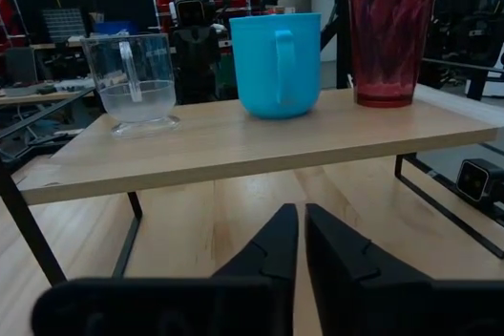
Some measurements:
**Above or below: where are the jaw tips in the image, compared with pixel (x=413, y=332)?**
above

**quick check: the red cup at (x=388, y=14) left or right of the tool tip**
right

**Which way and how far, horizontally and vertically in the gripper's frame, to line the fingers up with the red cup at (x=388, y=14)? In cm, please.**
right by 9.4, up by 9.2

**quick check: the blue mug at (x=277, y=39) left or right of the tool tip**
left

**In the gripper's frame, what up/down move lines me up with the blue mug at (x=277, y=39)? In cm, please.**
up by 6.7

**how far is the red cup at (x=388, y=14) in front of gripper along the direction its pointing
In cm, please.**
22.7

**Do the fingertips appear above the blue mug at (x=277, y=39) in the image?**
no

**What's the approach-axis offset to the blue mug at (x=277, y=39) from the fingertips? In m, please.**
0.170

